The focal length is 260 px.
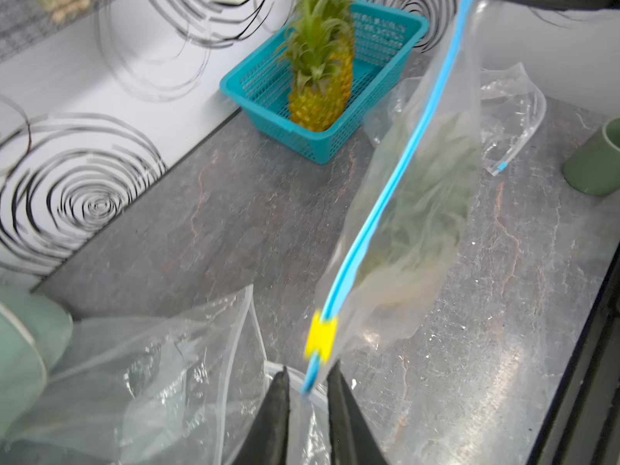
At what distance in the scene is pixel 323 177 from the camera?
50.0 centimetres

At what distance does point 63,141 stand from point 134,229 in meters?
0.168

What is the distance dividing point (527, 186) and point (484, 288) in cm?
19.6

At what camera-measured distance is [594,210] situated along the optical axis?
412mm

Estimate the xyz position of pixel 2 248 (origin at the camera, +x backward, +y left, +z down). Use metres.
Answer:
(-0.425, 0.513, 0.024)

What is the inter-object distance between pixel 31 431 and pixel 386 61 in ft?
2.850

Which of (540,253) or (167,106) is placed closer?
(540,253)

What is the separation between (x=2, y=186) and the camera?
0.390m

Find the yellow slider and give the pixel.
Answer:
(321, 336)

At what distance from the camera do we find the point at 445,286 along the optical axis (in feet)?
1.267

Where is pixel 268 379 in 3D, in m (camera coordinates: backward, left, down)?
(-0.354, 0.058, 0.190)

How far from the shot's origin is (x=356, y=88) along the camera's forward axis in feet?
1.942

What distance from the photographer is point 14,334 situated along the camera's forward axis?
1.067ft

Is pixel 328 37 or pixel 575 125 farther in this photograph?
pixel 575 125

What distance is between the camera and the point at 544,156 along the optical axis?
46.5cm

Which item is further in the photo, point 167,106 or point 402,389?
point 167,106

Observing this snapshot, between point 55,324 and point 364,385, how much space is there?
1.485 feet

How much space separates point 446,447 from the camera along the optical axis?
12.02 inches
